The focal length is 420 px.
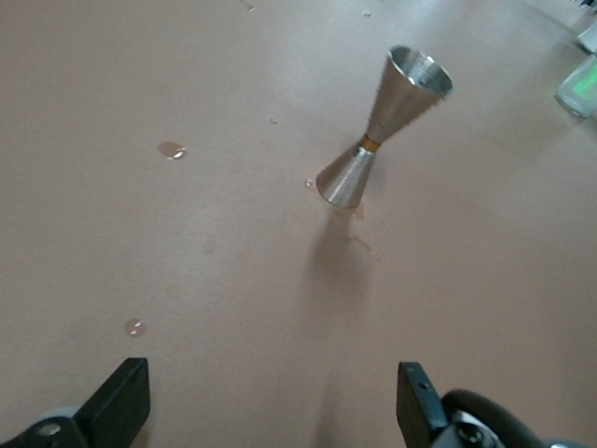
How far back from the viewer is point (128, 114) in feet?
1.01

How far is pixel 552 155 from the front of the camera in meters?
0.58

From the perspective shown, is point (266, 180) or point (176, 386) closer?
point (176, 386)

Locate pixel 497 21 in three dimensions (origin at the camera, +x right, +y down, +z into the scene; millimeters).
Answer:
(438, -447, 921)

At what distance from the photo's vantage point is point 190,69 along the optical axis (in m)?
0.37

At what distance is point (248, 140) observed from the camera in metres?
0.34

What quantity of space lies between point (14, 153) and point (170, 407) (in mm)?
176

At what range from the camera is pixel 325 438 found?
0.22m

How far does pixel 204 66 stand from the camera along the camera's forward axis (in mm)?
382

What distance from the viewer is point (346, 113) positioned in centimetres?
42.9

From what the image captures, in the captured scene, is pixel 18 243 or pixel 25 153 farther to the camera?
pixel 25 153

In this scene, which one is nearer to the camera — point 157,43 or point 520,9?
point 157,43

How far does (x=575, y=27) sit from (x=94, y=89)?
1452 millimetres

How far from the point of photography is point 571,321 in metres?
0.36

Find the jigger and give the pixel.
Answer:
(384, 124)

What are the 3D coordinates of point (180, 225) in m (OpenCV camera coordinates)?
(-0.074, 0.001, 0.266)

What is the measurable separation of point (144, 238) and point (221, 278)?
2.00 inches

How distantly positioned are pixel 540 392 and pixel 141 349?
0.27 m
